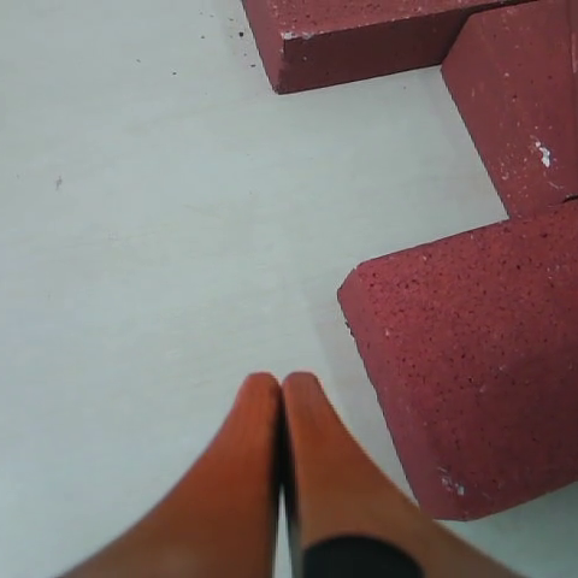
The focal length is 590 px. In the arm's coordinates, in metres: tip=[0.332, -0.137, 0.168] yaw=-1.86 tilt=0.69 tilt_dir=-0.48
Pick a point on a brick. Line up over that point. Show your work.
Brick: pixel (505, 410)
Spot straight below the gripper: (217, 442)
Offset right in the picture ~ 0.121 m
Offset up in the picture ~ 0.014 m
Picture right, in the arm's axes = (cos(yaw), sin(yaw)) = (cos(-1.86), sin(-1.86)) = (-0.285, -0.958)
Picture up, in the arm's axes = (-sin(yaw), cos(yaw)) = (0.958, -0.285)
Move = offset right * picture right + offset up * picture up = 0.121 * (-0.285, -0.958) + 0.014 * (0.958, -0.285) = (-0.021, -0.120) m
Goal = tip + move = (0.332, -0.137) + (-0.021, -0.120) = (0.311, -0.257) m
Length of the move = sqrt((-0.021)**2 + (-0.120)**2) = 0.122 m
Lined up before moving (within 0.02 m)? 0.122 >= 0.02, so no
